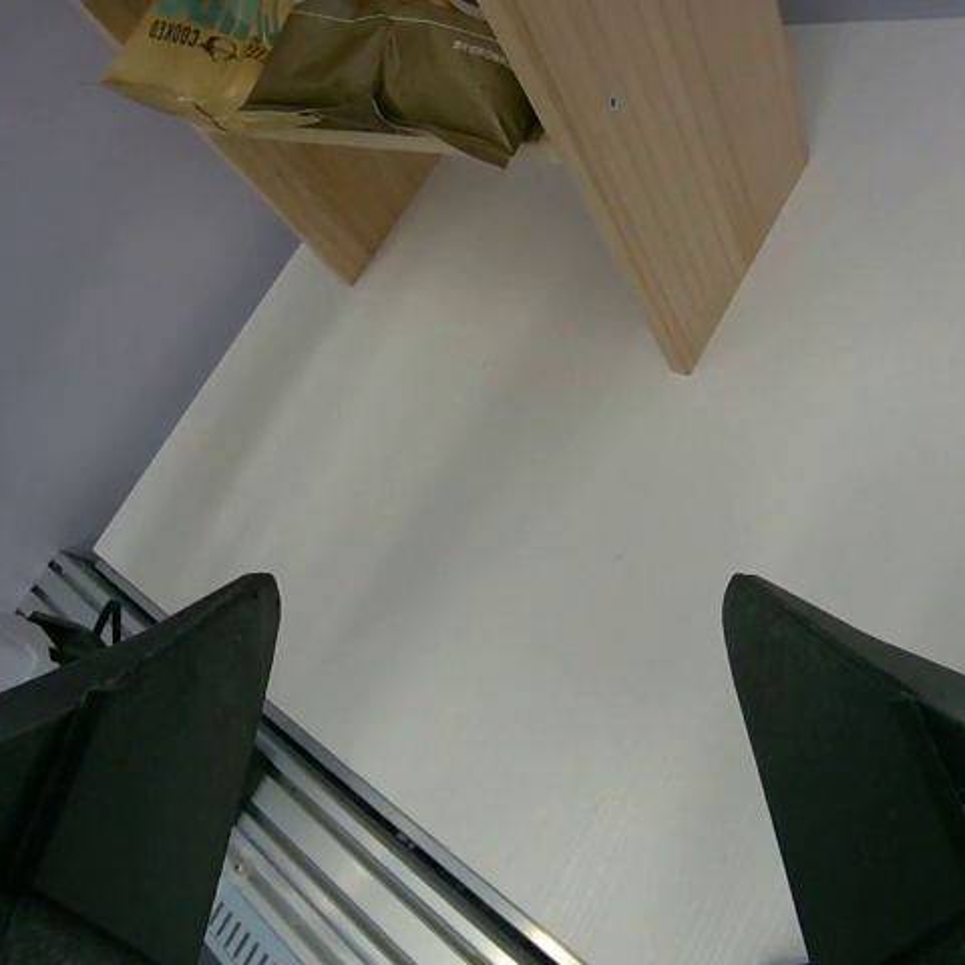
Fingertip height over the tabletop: 338mm
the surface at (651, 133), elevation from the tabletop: 169mm
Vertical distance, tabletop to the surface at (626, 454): 0mm
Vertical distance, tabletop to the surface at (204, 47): 271mm
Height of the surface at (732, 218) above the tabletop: 54mm
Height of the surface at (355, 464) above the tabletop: 0mm
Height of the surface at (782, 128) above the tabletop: 56mm
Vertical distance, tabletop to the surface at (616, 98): 206mm
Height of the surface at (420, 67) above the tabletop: 261mm
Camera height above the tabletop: 463mm
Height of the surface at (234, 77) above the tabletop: 258mm
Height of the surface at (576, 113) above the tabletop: 224mm
